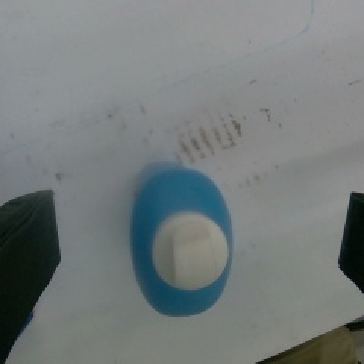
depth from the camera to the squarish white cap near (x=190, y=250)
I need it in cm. The depth is 13.9 cm.
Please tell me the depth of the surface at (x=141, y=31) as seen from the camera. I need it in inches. The camera is 12.4 in from the surface at (x=141, y=31).
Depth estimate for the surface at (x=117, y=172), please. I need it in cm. That's 32.0 cm.
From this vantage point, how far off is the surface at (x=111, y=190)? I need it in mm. Looks like 320 mm.
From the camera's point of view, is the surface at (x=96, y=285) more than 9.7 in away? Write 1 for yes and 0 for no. 1
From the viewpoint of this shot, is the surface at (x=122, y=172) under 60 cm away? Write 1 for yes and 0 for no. 1
